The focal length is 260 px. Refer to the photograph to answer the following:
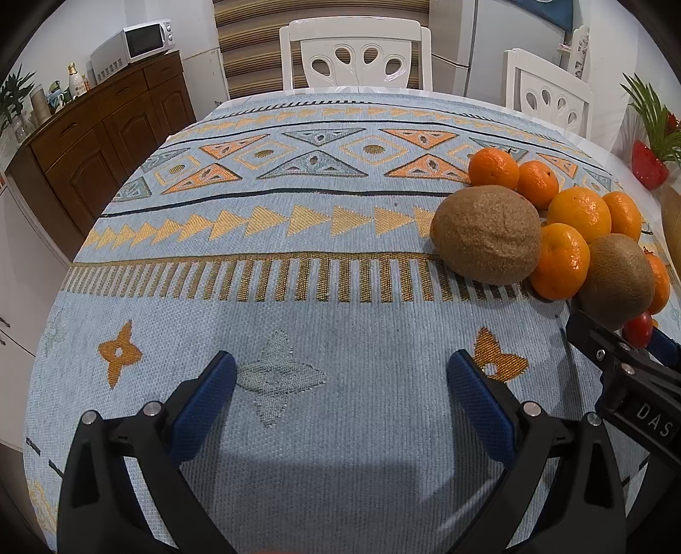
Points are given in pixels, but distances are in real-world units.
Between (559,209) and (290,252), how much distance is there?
0.19m

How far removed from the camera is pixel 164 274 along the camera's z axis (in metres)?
0.14

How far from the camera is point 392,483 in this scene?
0.266 feet

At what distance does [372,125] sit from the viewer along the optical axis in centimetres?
24.3

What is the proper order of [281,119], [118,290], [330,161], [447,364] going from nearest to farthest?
[447,364] < [118,290] < [330,161] < [281,119]

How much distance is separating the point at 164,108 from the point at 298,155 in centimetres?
147.9

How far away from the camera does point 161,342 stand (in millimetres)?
116

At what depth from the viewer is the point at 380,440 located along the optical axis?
0.09 meters

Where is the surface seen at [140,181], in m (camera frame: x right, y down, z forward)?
(-0.221, -0.111, 0.212)

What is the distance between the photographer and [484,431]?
69mm

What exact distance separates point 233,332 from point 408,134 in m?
0.24

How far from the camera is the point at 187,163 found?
0.736ft

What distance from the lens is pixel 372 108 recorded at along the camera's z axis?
0.27m

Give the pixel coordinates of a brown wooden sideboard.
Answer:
[85, 141]

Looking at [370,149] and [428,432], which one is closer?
[428,432]

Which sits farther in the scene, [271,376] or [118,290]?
[118,290]

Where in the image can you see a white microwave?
(132, 47)

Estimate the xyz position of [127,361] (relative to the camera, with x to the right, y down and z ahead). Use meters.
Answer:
(-0.121, 0.045, 0.108)

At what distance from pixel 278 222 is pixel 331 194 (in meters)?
0.04
